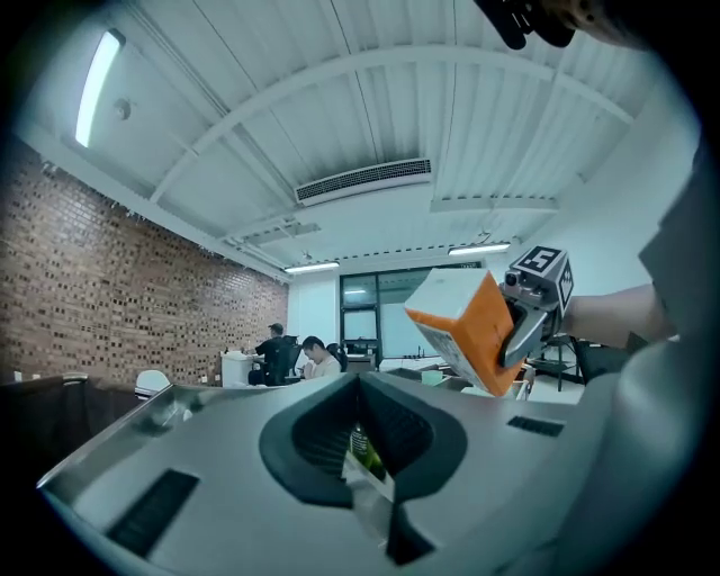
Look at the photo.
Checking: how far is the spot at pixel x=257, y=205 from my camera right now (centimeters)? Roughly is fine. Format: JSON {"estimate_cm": 267}
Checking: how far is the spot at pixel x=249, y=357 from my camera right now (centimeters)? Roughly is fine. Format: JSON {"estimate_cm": 313}
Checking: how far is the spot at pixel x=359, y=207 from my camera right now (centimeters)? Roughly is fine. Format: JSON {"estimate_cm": 248}
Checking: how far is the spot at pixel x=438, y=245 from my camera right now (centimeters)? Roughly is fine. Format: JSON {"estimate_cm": 448}
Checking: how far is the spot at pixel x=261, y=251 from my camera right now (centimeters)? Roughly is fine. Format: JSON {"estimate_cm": 405}
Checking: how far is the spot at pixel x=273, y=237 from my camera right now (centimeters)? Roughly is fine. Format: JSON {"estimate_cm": 362}
